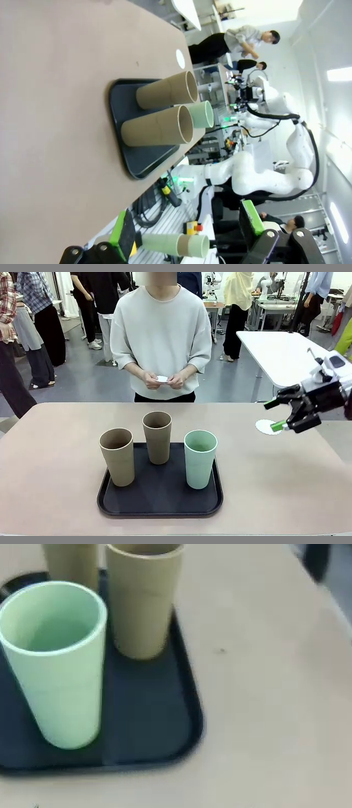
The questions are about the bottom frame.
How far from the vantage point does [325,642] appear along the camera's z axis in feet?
1.81

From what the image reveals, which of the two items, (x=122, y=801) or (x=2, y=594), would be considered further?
(x=2, y=594)

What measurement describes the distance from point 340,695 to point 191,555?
351 millimetres

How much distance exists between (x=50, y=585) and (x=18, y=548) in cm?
38.7

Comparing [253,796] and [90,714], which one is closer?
[90,714]

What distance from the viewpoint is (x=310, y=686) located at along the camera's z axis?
19.14 inches

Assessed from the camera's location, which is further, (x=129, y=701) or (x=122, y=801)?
(x=129, y=701)

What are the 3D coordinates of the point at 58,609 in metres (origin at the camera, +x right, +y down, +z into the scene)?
(-0.104, -0.061, 0.316)

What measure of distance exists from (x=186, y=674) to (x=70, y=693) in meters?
0.18

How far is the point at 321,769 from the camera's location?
40.5 centimetres

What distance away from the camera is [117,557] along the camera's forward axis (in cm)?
34.7

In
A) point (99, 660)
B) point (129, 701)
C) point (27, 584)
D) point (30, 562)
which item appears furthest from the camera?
point (30, 562)

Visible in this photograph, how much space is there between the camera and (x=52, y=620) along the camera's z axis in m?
0.32

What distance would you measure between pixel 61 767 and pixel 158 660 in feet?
0.61

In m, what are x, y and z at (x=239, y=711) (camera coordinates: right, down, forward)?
(0.077, 0.042, 0.441)

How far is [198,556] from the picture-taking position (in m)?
0.65

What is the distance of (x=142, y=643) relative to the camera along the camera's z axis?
444 millimetres

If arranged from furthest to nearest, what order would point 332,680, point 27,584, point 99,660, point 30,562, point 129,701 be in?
point 30,562 → point 27,584 → point 332,680 → point 129,701 → point 99,660

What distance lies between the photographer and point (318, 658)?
0.52m

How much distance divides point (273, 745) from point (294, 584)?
34.7 centimetres

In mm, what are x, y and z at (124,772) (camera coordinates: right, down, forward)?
(-52, 100, 370)

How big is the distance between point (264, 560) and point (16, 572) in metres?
0.45

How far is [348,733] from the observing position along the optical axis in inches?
17.52
